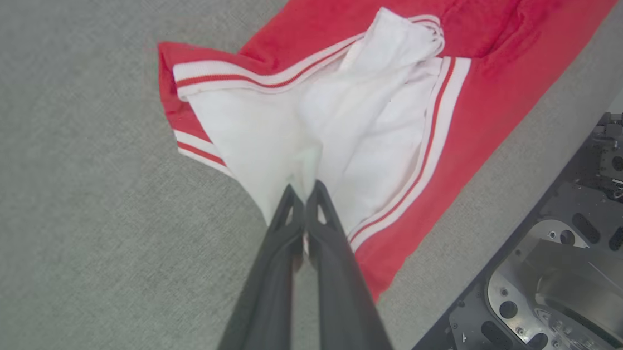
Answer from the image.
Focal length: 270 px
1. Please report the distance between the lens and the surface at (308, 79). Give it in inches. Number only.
7.1
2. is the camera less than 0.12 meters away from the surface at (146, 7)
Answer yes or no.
no
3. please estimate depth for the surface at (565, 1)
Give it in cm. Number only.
18.8
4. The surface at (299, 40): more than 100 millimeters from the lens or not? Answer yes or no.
yes
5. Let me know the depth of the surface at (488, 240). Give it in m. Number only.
0.209
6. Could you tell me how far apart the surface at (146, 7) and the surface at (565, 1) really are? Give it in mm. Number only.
314
